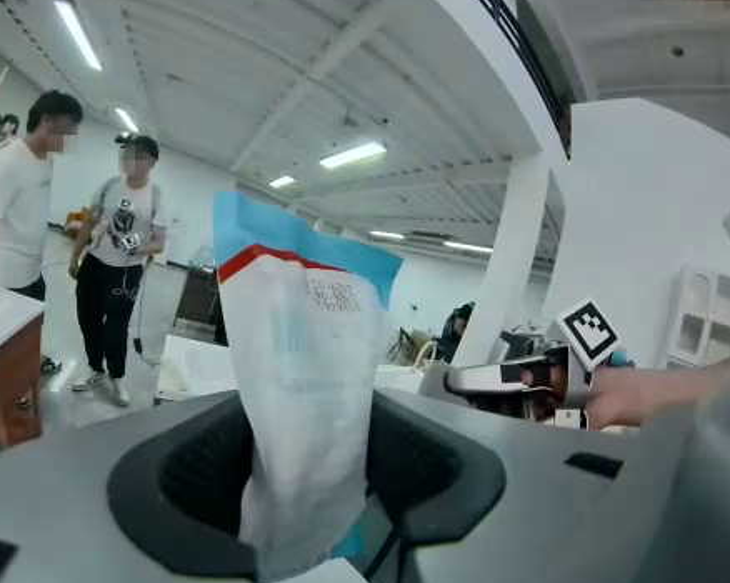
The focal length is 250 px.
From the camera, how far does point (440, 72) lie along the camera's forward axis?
62.97 inches

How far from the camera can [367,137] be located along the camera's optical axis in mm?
2905

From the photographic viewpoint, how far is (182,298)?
99.77 inches

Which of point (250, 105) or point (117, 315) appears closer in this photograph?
point (117, 315)

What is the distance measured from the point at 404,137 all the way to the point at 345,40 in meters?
1.55

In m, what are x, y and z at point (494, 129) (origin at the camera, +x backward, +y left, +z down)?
(-2.083, -1.291, -1.478)

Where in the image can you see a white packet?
(304, 360)

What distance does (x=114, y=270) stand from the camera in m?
1.04

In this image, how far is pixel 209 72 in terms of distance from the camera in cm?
190.3

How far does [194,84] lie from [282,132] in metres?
1.44

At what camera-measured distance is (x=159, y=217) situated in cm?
113.5

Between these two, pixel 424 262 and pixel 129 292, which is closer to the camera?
pixel 129 292

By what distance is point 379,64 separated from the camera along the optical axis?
1.66 m

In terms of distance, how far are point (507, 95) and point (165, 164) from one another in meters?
6.33

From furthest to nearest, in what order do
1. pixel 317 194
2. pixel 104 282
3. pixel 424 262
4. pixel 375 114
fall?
pixel 424 262
pixel 317 194
pixel 375 114
pixel 104 282

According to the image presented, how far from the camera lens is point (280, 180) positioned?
15.465 ft

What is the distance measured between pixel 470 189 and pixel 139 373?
4482 millimetres

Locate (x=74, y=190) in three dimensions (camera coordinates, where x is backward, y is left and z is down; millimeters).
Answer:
(-2816, 5910, -2023)
